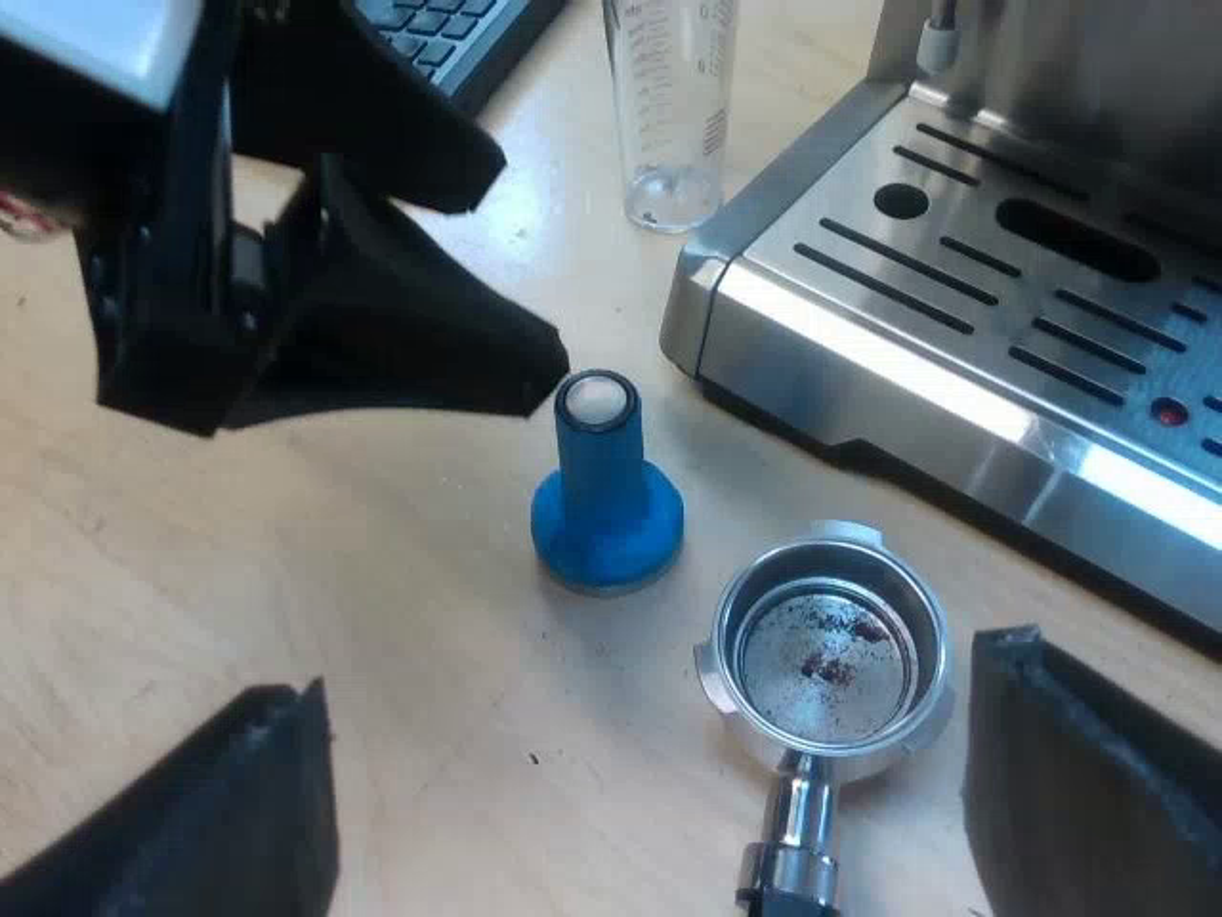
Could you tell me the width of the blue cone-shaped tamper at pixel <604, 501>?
About 4.4 cm, judging by the image.
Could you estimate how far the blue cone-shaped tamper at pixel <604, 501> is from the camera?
About 35.9 cm from the camera.
